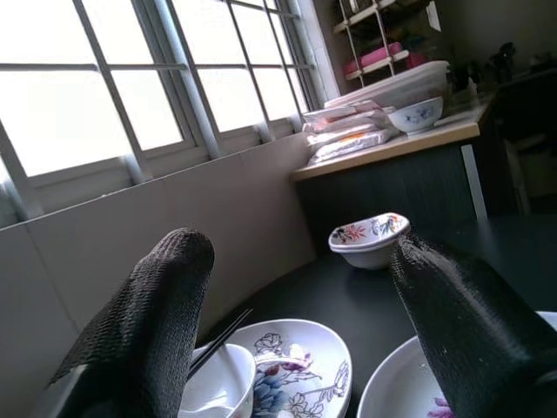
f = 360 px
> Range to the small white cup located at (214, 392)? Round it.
Approximately 0.35 m.
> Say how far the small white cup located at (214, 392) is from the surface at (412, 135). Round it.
It's about 0.62 m.
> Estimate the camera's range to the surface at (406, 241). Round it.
Around 0.10 m.
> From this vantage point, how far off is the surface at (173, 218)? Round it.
Depth: 0.55 m.
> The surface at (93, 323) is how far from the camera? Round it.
It's about 0.06 m away.
